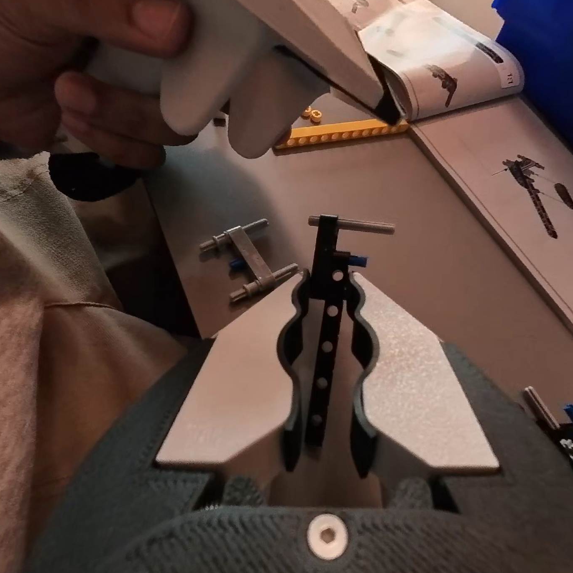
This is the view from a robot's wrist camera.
[request] When you look at this picture and think about how far things are from the camera, which would you say is nearer, the long yellow beam at (341, 135) or the grey sleeve at (15, 337)? Reply in plain English.
[reply] The grey sleeve.
[request] When you look at this picture and think about how far things are from the camera, which would you say is nearer, pixel (20, 141) or the black beam at (326, 346)? Reply in plain English.
[reply] The black beam at (326, 346).
[request] When you look at this picture and think about how far things are from the camera, which would you say is nearer, the instruction booklet at (536, 206) or the grey axle at (351, 226)? Reply in plain English.
[reply] The grey axle.
